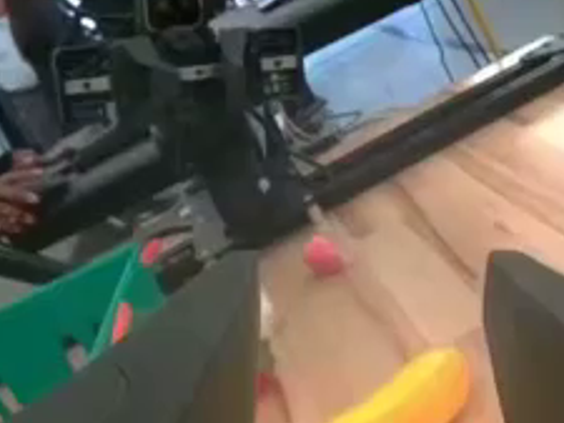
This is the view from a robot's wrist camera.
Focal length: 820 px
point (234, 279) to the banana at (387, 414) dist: 32 cm.
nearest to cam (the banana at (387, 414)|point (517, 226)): The banana at (387, 414).
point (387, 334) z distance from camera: 52 cm.
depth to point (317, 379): 52 cm.
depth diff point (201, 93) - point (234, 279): 52 cm.
